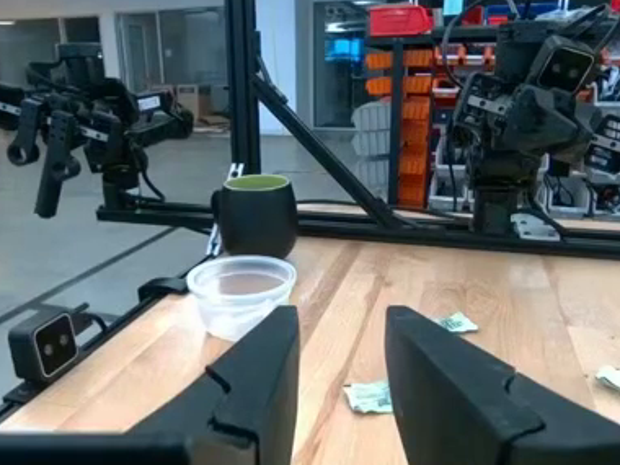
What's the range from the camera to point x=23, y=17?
around 5.283 metres

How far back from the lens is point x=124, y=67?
around 5.462 metres

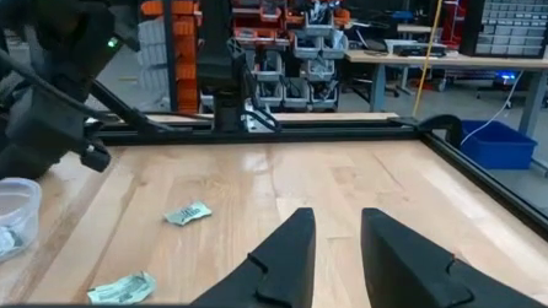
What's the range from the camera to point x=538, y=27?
around 2.503 metres

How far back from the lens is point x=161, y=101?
around 2.746 metres

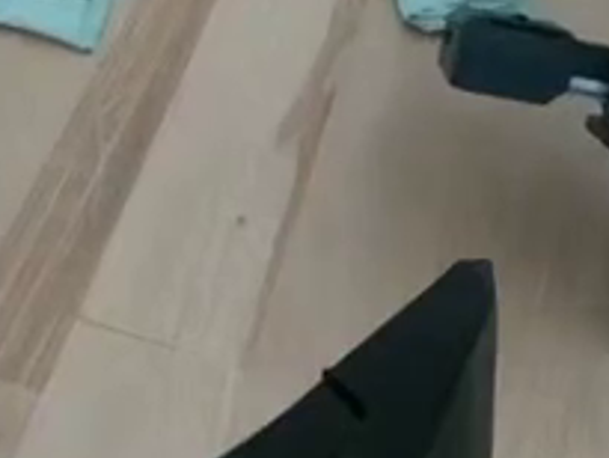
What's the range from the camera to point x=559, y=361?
around 0.305 metres

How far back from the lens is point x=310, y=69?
around 0.326 metres

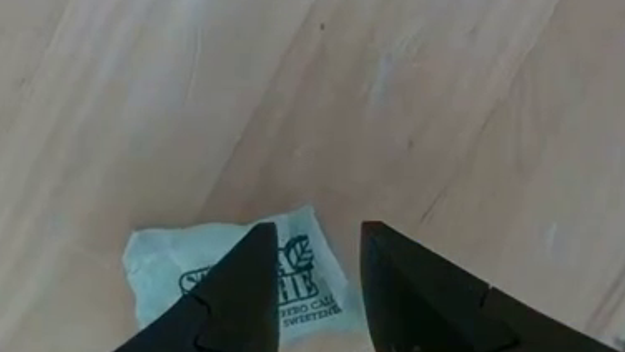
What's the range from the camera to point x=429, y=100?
around 0.119 metres

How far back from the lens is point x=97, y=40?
around 0.109 metres

